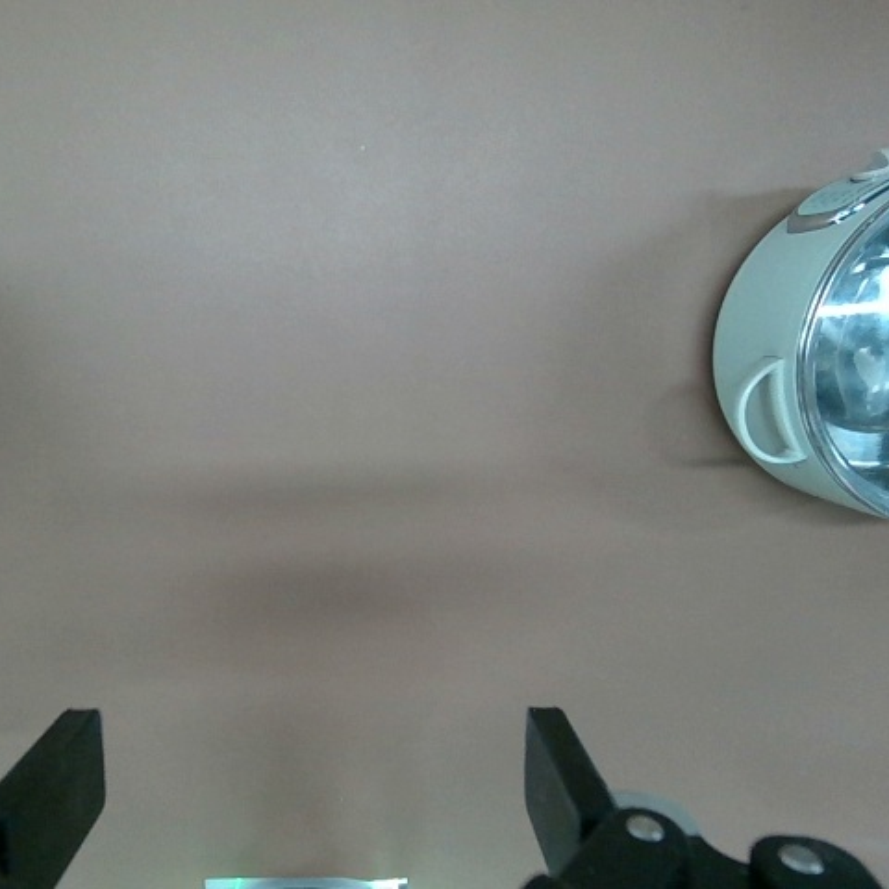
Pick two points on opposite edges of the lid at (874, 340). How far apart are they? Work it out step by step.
Physical span ≈ 18.8 cm
Opposite edges: (874, 219), (874, 510)
Span in the image = 510 - 219 = 291 px
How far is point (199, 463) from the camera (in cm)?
60.4
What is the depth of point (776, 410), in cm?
48.1
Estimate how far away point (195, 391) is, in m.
0.59
